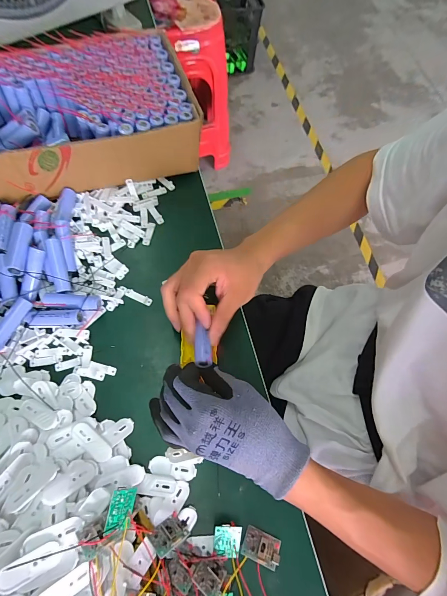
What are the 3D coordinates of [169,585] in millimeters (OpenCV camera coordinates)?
(-48, 256, 221)

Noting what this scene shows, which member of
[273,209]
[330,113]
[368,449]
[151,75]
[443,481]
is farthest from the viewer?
[330,113]

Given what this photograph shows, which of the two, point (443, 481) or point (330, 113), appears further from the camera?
point (330, 113)

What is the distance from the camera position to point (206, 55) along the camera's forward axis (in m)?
1.11

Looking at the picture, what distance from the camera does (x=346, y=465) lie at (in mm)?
378

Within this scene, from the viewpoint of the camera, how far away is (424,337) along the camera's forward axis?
0.30 meters

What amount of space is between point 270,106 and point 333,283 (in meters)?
1.07

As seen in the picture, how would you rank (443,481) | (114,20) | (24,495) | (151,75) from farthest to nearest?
(114,20), (151,75), (443,481), (24,495)

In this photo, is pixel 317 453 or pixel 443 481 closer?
pixel 443 481

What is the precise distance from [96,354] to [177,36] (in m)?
1.15

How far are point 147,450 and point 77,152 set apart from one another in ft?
1.20

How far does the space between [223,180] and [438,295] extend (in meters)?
1.34

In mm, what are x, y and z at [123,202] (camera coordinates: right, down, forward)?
(-146, -132, 425)

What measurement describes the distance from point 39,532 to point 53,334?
0.20m

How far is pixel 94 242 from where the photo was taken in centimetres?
39.3

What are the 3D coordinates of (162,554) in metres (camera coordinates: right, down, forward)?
(-0.055, 0.230, 0.224)

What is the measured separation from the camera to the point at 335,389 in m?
0.41

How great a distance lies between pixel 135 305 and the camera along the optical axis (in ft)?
1.20

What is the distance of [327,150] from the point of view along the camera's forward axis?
1601 mm

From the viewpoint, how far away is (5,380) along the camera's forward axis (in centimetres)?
30.1

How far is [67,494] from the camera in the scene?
0.23 meters

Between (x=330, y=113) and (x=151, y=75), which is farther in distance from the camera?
(x=330, y=113)

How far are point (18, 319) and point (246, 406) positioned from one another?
11.02 inches
